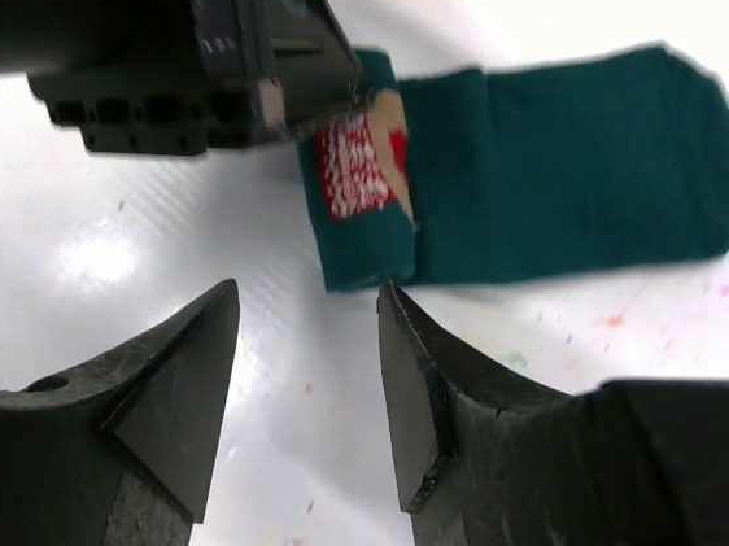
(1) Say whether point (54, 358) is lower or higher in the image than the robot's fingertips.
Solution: lower
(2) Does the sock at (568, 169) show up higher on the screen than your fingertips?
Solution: yes
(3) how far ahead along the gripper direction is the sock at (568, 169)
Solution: 0.063m
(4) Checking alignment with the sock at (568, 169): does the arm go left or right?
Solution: right
